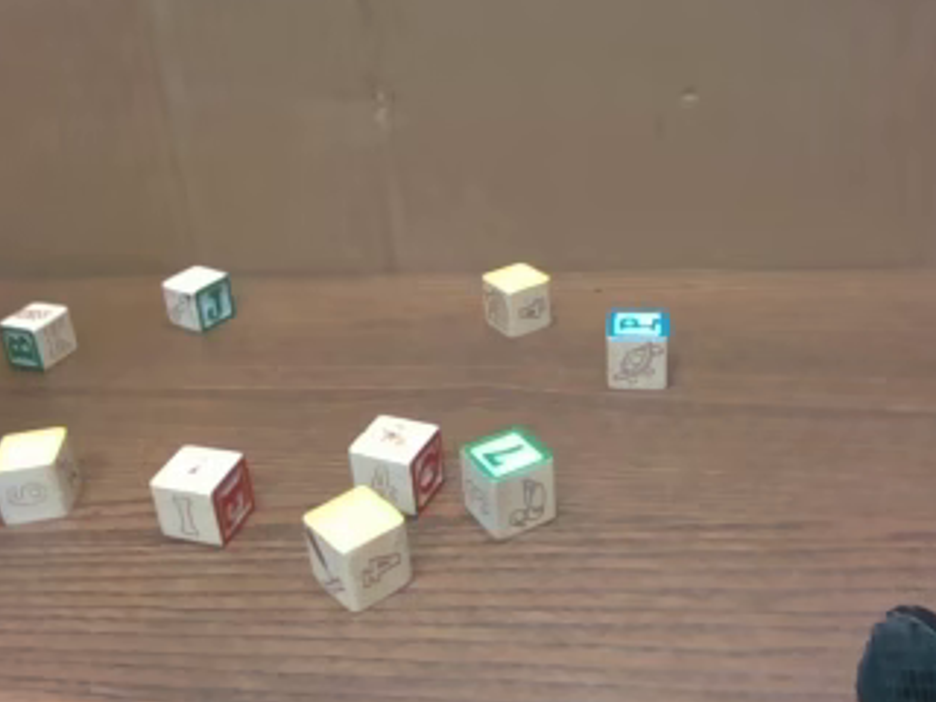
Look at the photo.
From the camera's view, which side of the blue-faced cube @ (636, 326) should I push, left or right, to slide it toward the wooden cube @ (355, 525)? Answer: right
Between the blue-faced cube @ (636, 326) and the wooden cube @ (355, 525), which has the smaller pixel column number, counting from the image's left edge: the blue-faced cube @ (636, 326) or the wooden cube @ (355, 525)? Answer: the wooden cube
